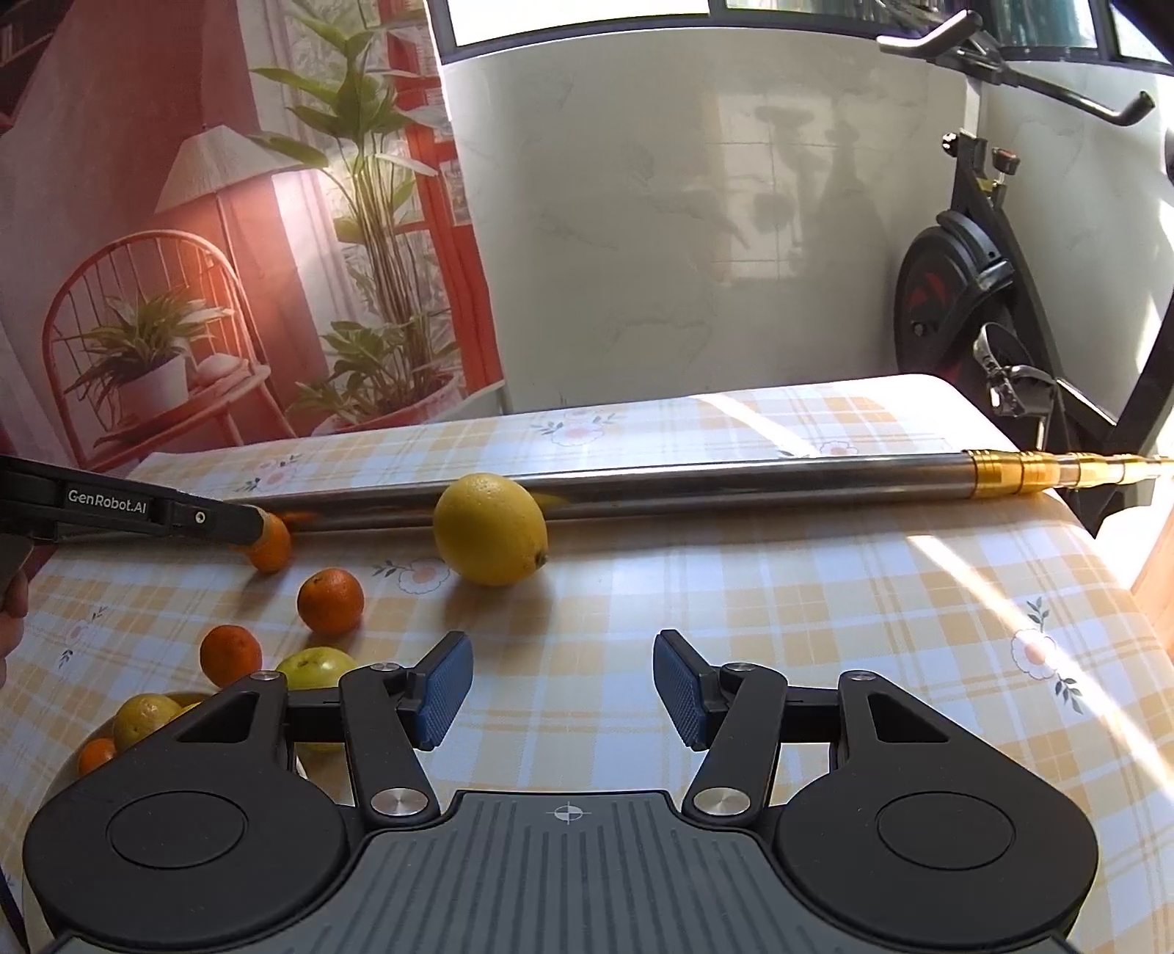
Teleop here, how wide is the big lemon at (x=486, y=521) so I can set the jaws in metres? 0.057
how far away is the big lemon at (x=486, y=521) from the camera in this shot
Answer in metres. 0.261
